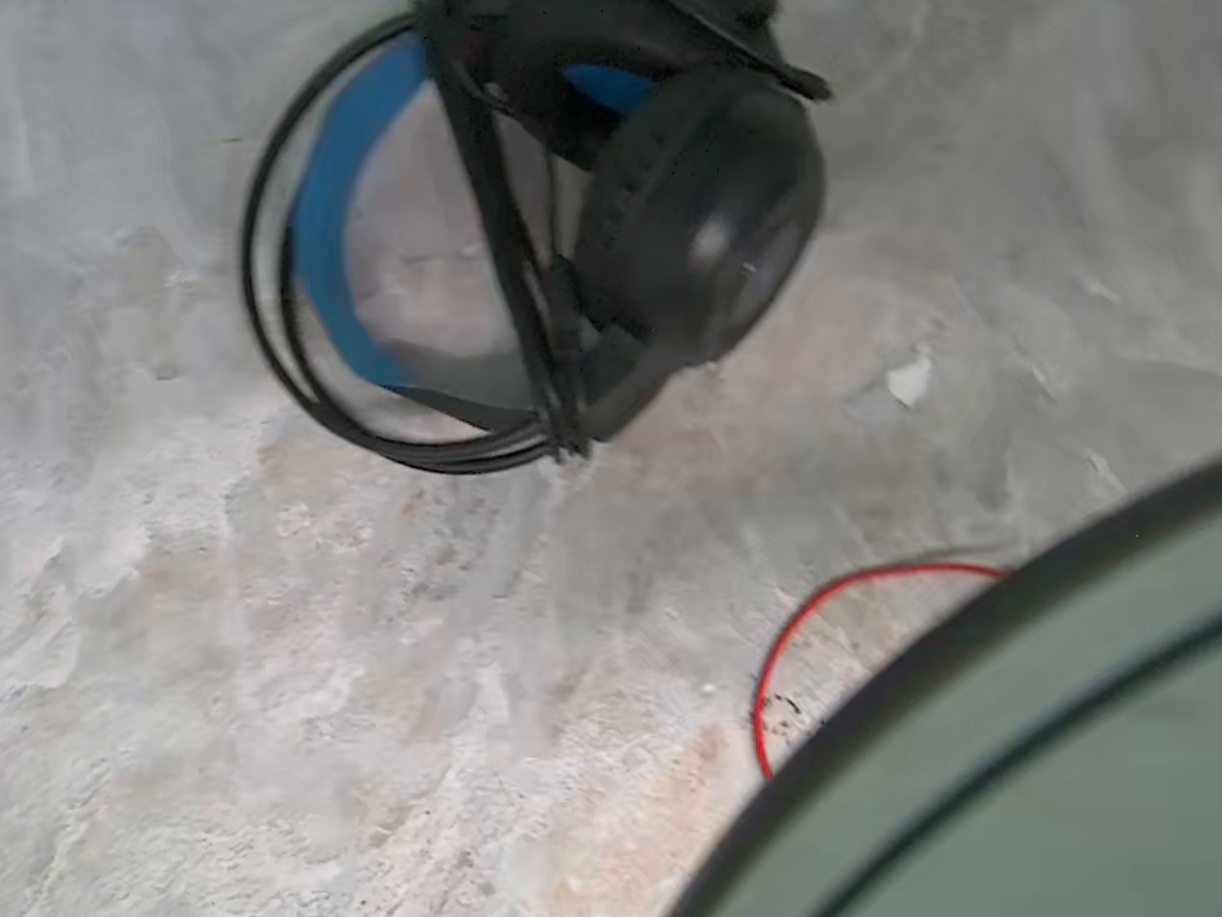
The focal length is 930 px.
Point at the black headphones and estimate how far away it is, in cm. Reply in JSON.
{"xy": [602, 38], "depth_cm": 31.3}
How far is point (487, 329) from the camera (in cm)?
39.5
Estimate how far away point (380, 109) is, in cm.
38.3
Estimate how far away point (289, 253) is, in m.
0.398
